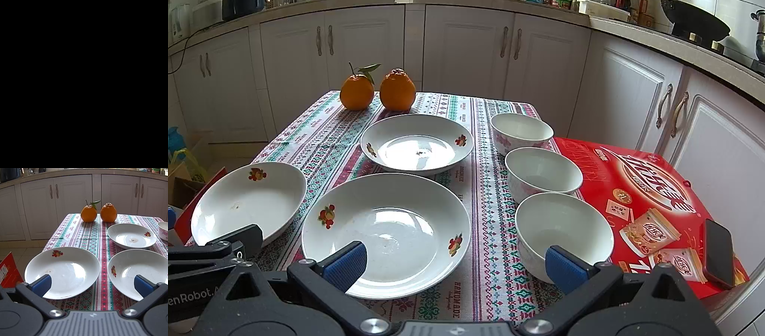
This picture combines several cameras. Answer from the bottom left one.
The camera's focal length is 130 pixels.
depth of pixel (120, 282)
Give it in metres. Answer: 0.28 m
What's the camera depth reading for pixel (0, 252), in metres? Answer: 1.44 m
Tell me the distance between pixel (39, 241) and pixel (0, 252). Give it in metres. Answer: 0.60 m
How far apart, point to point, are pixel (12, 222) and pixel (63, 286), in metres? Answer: 1.38 m
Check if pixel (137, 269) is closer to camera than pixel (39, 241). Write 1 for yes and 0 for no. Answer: 1
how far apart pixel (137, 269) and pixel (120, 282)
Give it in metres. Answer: 0.07 m
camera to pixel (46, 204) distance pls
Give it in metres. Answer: 1.20 m
